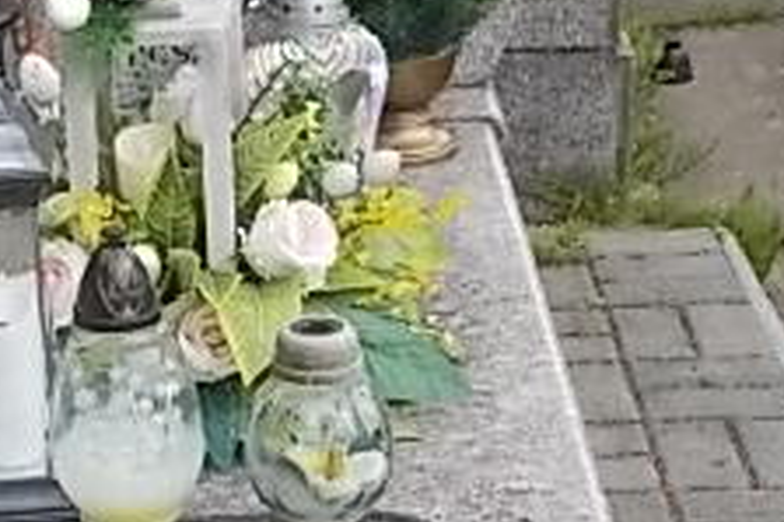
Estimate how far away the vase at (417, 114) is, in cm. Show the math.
Opposite edges: (420, 55), (417, 166)
Actual size ≈ 14.6 cm
Apparent size = √((420 − 417)² + (166 − 55)²) = 111 px
Focal length ≈ 2460 px
Distance = focal length × actual size / apparent size = 2460 × 14.6 / 111 = 323.6 cm
